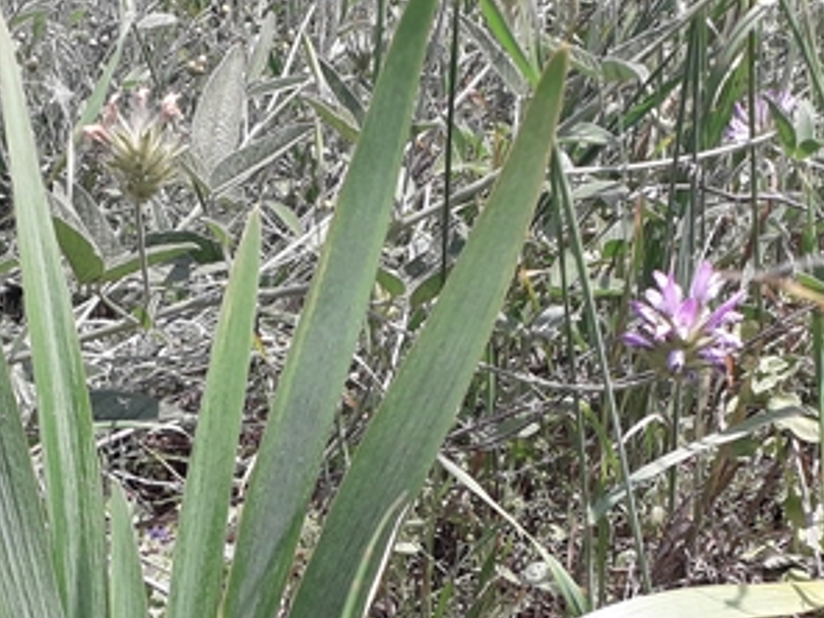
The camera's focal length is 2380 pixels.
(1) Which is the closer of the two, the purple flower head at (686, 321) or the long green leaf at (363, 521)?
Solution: the long green leaf
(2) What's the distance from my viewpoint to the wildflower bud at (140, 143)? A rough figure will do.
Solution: approximately 69 centimetres
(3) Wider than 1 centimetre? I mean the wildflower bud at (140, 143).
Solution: yes
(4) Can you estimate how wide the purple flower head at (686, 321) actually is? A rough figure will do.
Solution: approximately 3 centimetres
